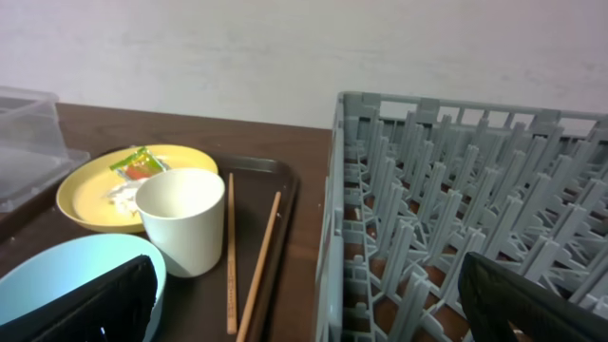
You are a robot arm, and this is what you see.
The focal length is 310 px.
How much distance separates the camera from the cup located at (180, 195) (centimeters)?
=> About 30.8 centimeters.
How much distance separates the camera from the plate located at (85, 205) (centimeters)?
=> About 36.8 centimeters.
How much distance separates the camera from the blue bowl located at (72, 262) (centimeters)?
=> About 26.0 centimeters.
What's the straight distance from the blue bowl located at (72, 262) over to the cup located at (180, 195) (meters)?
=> About 0.103 meters.
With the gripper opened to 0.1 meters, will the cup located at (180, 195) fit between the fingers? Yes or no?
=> Yes.
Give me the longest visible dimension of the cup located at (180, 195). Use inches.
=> About 4.0 inches.
